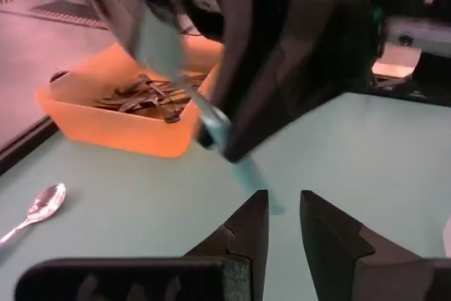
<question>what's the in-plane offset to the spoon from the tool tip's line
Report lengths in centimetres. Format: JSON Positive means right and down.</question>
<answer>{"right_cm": -22.9, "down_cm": 8.6}</answer>
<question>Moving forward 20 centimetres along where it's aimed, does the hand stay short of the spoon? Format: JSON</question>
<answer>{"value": false}</answer>
